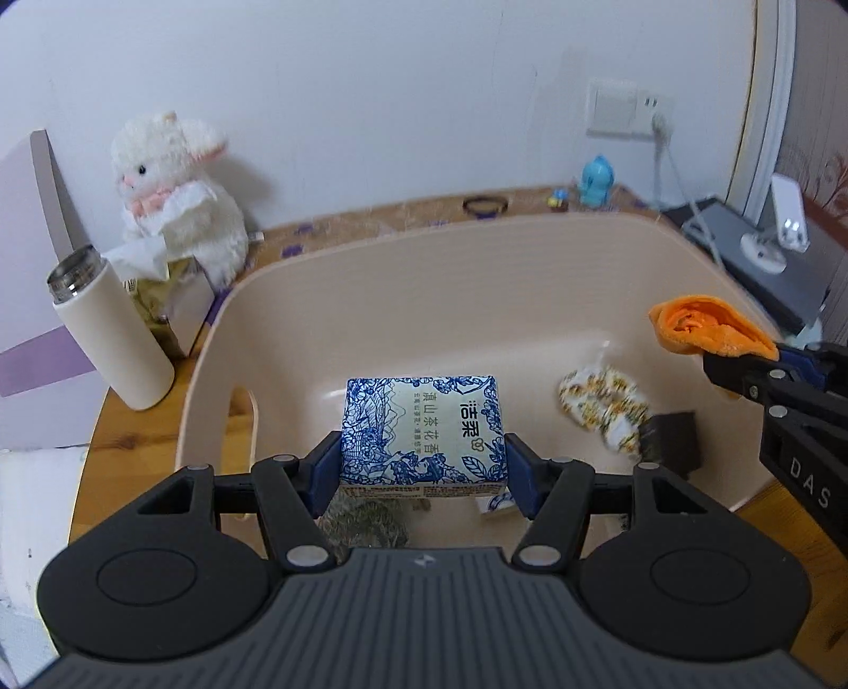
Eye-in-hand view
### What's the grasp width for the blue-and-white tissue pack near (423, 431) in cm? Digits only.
6.0

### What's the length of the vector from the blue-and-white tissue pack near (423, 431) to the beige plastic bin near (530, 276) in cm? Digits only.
16.1

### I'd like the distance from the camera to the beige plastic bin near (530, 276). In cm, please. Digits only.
26.3

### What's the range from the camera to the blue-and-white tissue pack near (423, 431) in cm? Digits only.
14.4

